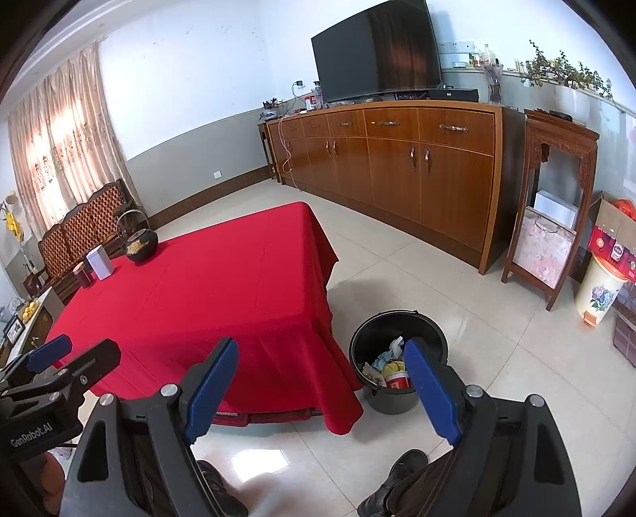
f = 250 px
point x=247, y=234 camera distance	68.5 centimeters
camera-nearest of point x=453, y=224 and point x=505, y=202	point x=505, y=202
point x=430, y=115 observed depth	83.0 centimeters
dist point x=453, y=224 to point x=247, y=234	94.1 centimeters
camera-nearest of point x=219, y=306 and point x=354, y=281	point x=219, y=306
